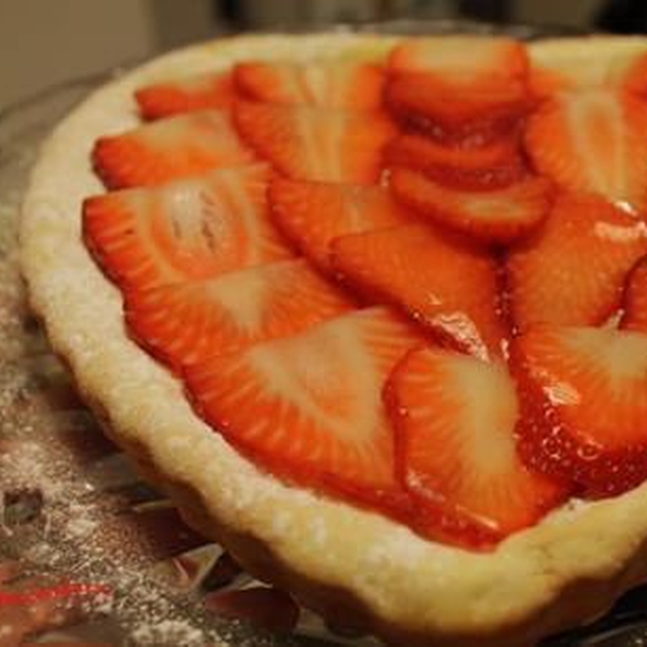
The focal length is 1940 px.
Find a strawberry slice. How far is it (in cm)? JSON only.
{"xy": [313, 404], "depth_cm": 30.1}
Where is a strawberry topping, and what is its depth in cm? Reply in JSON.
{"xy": [457, 259], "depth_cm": 33.3}
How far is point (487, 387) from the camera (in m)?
0.303
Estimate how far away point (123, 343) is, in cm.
32.5
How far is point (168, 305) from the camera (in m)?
0.324
